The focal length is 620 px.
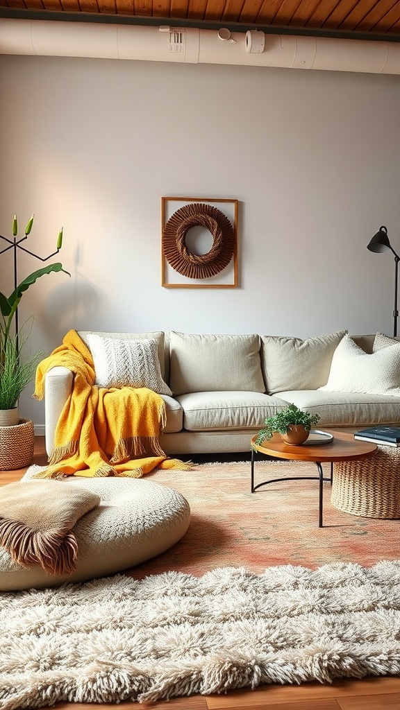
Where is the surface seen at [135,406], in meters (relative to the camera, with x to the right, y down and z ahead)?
(-0.39, 0.32, 3.80)

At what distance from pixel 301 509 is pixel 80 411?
4.74 feet

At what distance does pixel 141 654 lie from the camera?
1.62 metres

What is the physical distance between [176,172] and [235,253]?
0.78 m

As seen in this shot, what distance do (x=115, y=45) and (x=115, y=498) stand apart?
11.2 feet

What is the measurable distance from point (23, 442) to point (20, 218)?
1.87 m

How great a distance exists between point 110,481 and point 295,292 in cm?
277

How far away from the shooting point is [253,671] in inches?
61.7

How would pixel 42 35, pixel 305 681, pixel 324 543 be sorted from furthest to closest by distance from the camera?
pixel 42 35 → pixel 324 543 → pixel 305 681

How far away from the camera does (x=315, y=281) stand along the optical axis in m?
5.07

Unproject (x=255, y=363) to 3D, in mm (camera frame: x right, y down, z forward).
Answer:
(402, 63, 4527)

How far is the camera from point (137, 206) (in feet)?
15.9

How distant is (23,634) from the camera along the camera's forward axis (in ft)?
5.68

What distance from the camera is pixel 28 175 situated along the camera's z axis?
4.75 metres

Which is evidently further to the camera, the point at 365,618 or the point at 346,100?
the point at 346,100

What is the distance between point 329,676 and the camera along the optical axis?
1.57 meters

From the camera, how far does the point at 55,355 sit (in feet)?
13.7

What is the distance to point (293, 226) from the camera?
16.4 feet

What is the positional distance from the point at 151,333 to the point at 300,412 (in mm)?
1883

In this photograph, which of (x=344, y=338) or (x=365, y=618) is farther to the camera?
(x=344, y=338)

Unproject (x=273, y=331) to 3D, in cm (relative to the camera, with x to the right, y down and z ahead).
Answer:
(60, -19, 506)

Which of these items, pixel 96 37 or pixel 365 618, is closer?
pixel 365 618

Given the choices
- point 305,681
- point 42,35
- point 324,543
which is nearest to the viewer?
point 305,681
